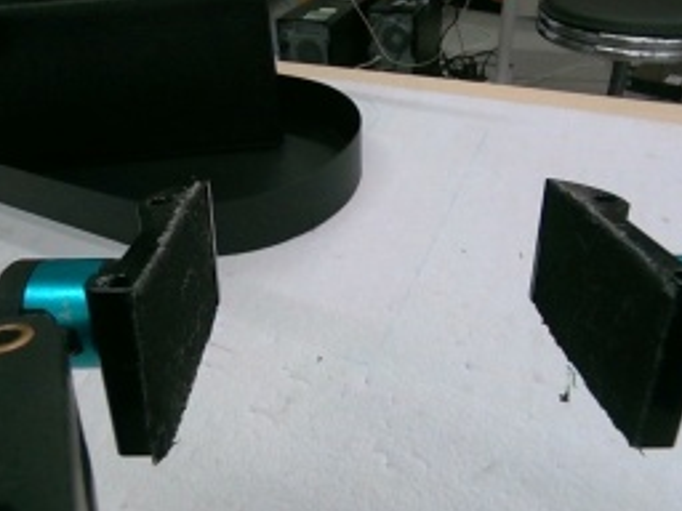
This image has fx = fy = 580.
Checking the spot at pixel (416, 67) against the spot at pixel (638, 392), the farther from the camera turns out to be the spot at pixel (416, 67).
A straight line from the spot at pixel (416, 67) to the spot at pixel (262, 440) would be 174.9 centimeters long.
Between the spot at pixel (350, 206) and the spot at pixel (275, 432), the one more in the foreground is the spot at pixel (275, 432).
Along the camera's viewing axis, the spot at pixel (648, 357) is 7.9 centimeters out.
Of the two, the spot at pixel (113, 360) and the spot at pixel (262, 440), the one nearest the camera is the spot at pixel (113, 360).
